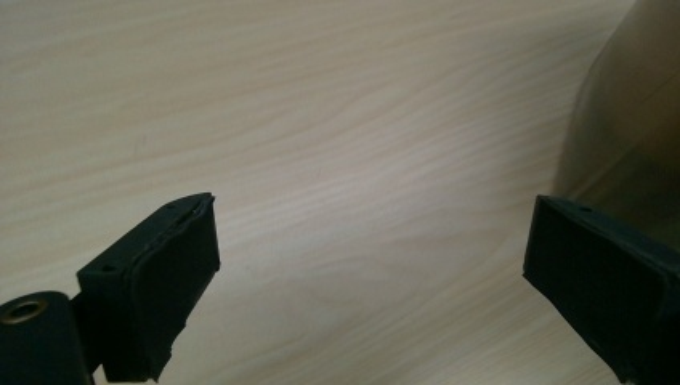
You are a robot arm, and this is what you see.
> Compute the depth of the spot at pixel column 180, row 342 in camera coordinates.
17.0 centimeters
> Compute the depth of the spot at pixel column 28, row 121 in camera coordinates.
23.7 centimeters
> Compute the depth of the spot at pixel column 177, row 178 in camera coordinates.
21.6 centimeters
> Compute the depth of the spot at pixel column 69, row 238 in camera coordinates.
19.3 centimeters
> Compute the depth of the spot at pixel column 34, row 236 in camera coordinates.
19.4 centimeters
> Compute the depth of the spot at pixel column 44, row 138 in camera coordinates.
22.9 centimeters
